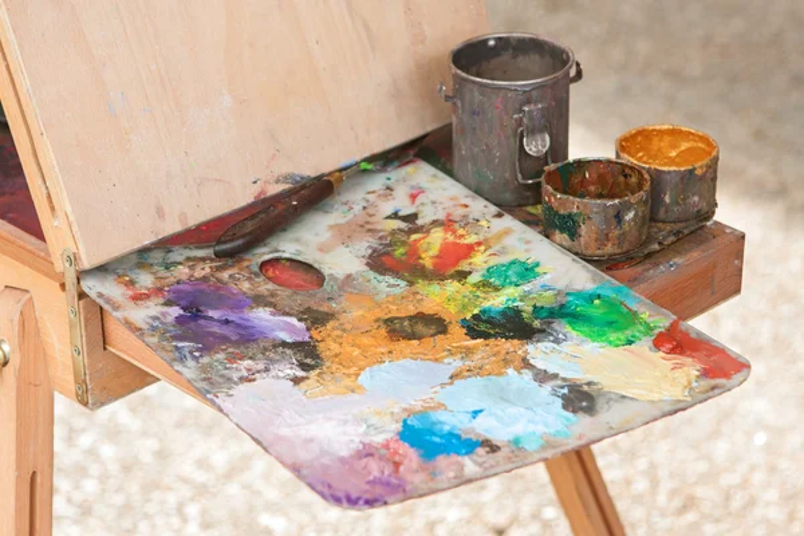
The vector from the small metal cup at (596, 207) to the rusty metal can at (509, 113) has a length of eight centimetres.
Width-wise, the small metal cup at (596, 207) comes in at five centimetres.
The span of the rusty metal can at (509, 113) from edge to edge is seven centimetres.
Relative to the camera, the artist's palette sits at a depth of eighty-seven centimetres.
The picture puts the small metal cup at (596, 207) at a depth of ninety-one centimetres.
